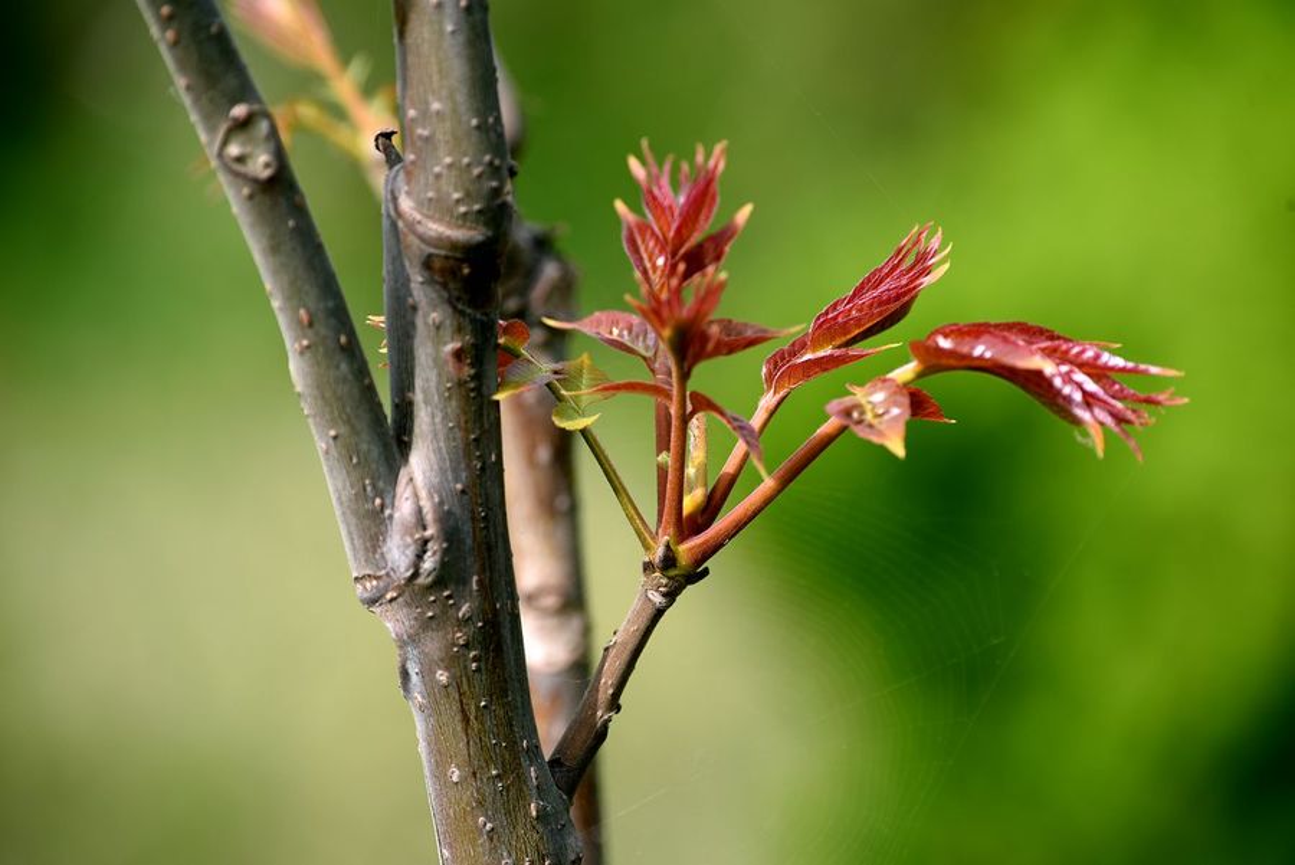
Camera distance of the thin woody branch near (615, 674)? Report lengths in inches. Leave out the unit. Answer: 14.2
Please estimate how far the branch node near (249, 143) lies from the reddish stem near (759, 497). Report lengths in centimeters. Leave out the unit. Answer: 11.9
